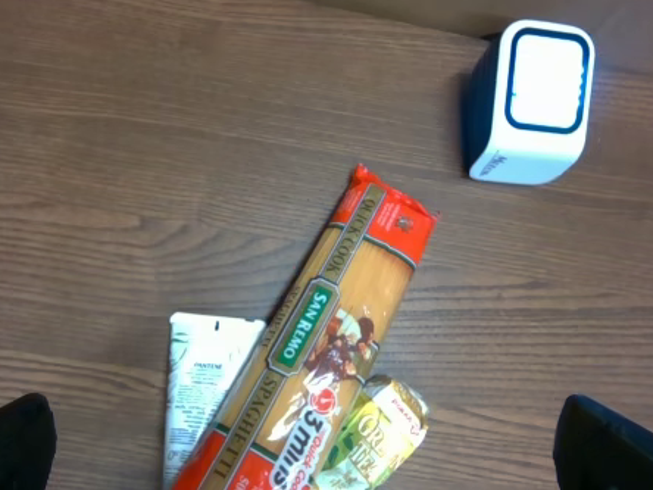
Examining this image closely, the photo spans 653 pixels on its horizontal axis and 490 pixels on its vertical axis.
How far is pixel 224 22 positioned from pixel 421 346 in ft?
1.17

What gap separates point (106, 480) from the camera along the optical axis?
1.107 feet

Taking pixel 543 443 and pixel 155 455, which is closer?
pixel 543 443

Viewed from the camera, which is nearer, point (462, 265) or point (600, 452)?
point (600, 452)

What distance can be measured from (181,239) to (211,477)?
19.2 centimetres

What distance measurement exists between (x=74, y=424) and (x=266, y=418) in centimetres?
15.6

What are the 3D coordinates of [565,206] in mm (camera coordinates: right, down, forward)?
(234, -37, 483)

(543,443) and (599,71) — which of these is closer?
(543,443)

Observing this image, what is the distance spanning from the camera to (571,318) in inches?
17.72

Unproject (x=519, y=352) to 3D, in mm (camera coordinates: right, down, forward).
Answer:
(171, 95, 430)

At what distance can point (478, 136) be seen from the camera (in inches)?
17.54

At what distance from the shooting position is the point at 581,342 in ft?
1.46

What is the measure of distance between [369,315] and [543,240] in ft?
0.69

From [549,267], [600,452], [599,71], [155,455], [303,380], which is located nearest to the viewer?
[600,452]

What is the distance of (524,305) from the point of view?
1.458 ft

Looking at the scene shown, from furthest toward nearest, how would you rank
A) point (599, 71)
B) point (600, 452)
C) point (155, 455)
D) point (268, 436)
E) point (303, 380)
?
1. point (599, 71)
2. point (155, 455)
3. point (303, 380)
4. point (268, 436)
5. point (600, 452)

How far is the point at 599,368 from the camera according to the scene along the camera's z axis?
1.448ft

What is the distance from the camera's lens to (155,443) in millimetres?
351

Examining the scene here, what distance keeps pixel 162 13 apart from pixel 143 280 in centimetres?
26.2

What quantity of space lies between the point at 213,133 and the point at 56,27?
0.18 m

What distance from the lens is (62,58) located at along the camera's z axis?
0.42 metres

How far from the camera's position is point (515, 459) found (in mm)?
402

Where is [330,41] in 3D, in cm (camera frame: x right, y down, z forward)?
(0.3, -20.3, 48.1)
